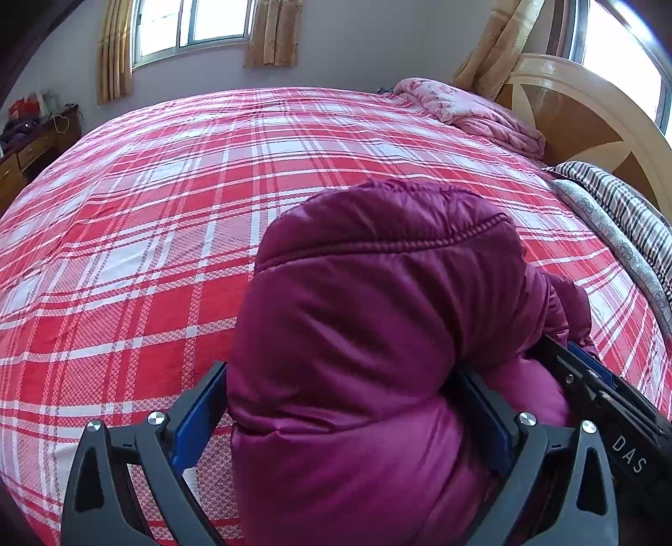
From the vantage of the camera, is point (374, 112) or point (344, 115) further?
point (374, 112)

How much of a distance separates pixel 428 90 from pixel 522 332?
0.992 meters

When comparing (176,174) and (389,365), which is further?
(176,174)

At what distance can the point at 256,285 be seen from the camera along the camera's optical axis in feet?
0.264

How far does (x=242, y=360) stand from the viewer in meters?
0.079

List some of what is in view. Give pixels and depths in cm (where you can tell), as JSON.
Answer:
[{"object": "red plaid bed", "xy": [167, 219], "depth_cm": 19.0}, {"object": "wooden headboard", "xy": [588, 117]}, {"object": "puffy magenta jacket", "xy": [369, 319], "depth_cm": 7.3}]

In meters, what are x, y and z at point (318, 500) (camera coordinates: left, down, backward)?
(0.005, 0.062, -0.056)

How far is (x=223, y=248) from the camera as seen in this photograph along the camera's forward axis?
0.568 ft

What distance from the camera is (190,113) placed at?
0.498 m

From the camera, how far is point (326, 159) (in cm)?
29.8

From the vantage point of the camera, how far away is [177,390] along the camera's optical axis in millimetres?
105

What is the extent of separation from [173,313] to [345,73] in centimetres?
209.1

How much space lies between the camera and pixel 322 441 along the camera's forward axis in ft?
0.212

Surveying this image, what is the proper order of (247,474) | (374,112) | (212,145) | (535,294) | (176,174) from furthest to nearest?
(374,112) → (212,145) → (176,174) → (535,294) → (247,474)

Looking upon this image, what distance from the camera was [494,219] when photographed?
7.7cm

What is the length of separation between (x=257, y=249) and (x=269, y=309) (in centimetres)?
11.2

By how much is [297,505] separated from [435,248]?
0.091 m

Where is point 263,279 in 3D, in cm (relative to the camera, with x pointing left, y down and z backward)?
(2.3, -0.2, -7.9)
